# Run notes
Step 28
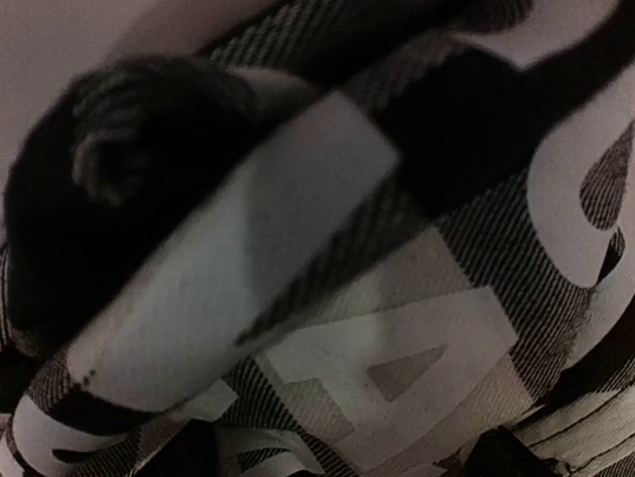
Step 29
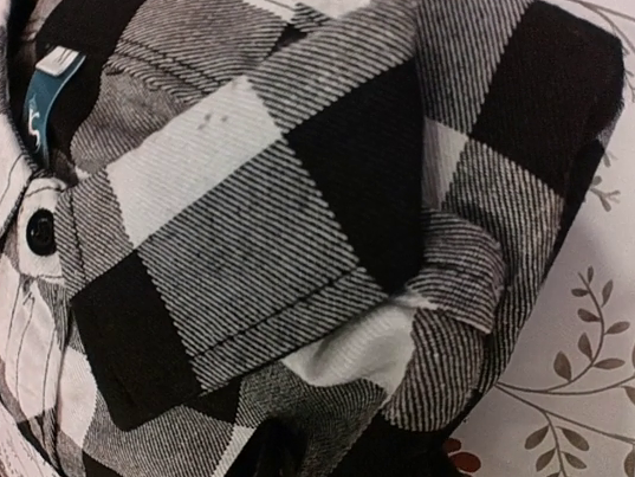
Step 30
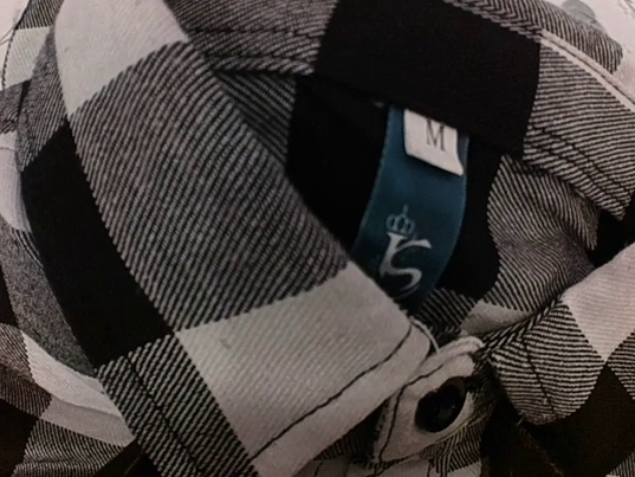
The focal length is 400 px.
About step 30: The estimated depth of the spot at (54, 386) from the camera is 8.1 cm.
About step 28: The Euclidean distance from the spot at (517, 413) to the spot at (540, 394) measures 0.6 cm.
